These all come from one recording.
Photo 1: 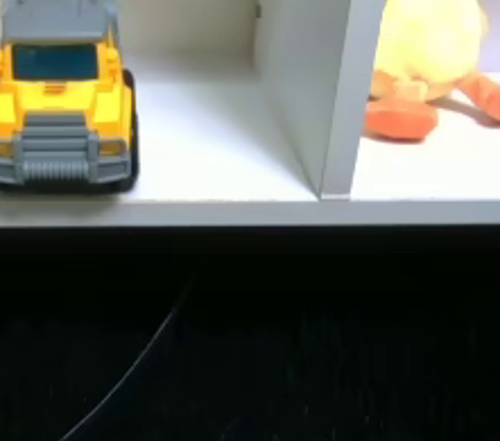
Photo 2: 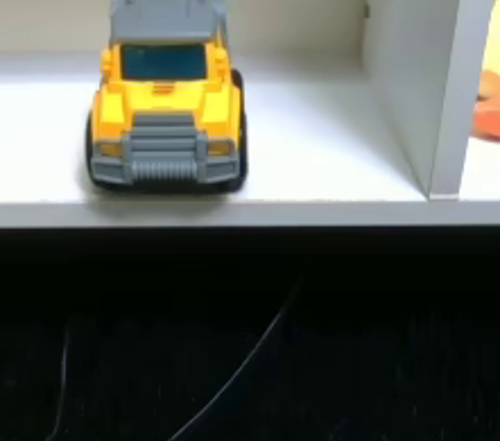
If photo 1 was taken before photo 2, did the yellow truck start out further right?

no

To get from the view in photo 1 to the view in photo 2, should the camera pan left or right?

left

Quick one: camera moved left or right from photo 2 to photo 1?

right

